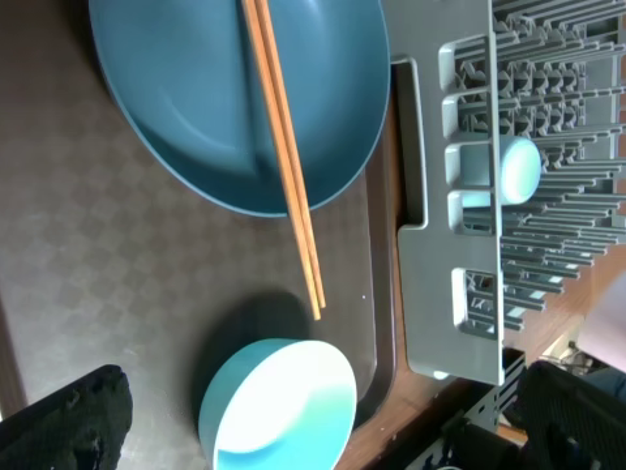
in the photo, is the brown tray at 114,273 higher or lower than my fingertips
higher
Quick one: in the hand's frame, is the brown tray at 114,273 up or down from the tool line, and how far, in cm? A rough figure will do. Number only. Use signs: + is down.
5
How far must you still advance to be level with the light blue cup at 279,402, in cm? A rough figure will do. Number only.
17
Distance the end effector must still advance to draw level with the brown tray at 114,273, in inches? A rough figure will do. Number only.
5
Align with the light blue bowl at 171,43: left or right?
left
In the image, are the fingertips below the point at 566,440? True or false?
false
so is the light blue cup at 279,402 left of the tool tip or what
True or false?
true
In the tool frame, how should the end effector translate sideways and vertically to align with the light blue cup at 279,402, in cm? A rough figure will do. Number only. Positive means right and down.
(-3, 19)
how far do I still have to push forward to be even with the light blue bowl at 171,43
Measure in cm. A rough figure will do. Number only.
20
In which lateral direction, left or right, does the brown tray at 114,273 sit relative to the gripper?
left
